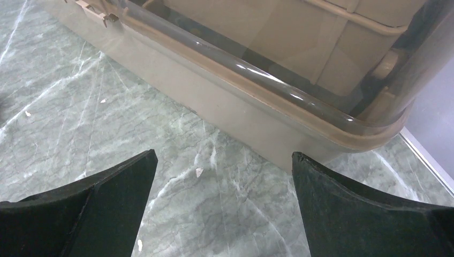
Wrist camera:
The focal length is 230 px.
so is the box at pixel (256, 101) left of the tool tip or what No
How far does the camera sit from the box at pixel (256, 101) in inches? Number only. 5.0
